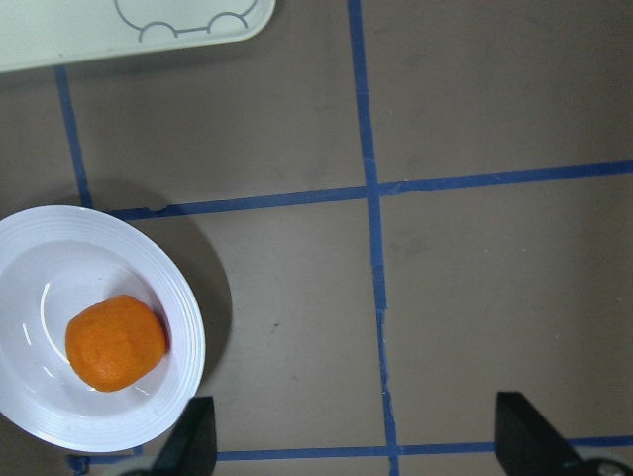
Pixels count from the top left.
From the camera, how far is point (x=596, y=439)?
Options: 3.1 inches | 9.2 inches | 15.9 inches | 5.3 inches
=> 15.9 inches
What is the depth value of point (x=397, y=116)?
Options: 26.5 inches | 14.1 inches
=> 14.1 inches
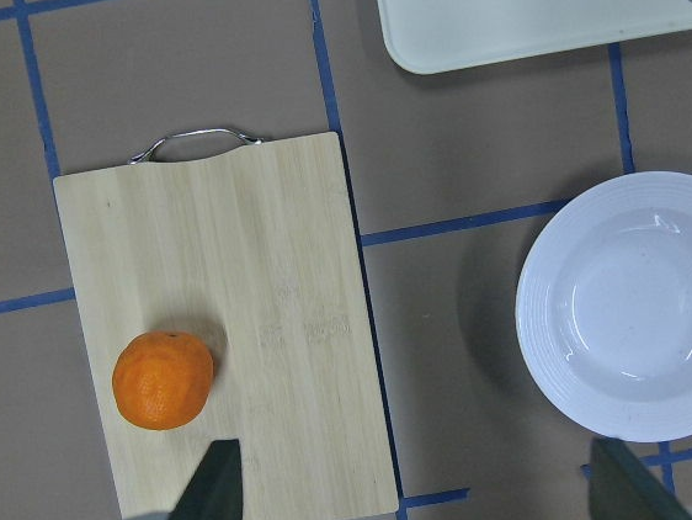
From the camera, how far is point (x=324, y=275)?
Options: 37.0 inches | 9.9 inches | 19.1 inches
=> 19.1 inches
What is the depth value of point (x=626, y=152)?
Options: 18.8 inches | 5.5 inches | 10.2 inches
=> 18.8 inches
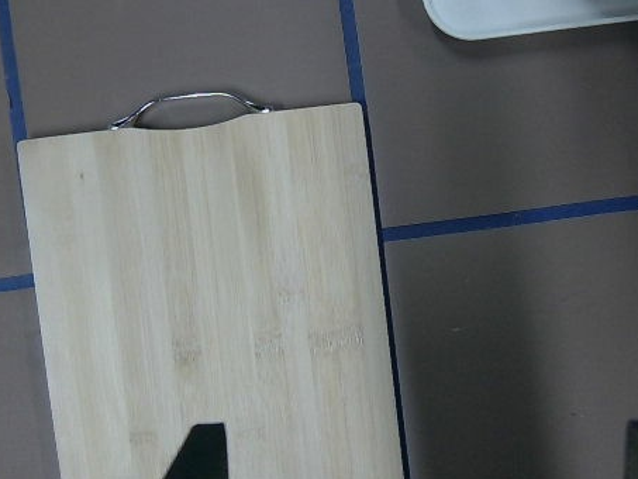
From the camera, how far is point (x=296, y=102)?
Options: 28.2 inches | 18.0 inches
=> 18.0 inches
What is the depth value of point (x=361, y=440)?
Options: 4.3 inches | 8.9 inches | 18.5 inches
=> 18.5 inches
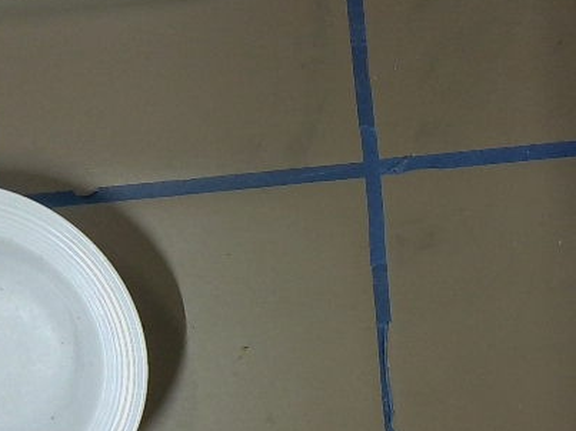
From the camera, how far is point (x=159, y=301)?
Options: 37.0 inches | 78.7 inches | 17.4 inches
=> 17.4 inches
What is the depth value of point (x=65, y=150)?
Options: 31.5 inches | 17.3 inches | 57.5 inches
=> 17.3 inches
